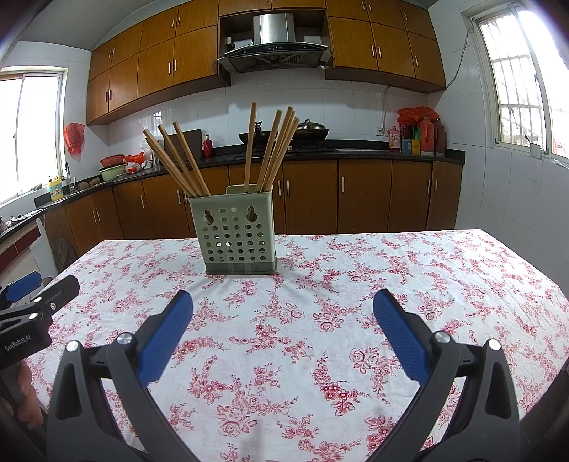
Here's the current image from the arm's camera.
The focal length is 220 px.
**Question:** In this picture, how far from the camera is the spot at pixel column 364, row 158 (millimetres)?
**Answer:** Approximately 1376 mm.

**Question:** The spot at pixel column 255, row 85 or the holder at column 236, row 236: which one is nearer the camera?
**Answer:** The holder at column 236, row 236.

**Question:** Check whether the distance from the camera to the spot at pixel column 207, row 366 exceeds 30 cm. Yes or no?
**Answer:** No.

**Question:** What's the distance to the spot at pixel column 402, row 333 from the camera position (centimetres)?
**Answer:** Approximately 7.5 cm.

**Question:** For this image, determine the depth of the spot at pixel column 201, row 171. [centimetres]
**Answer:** Approximately 142.8 cm.

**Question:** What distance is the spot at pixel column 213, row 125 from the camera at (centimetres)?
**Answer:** Approximately 180.4 cm.

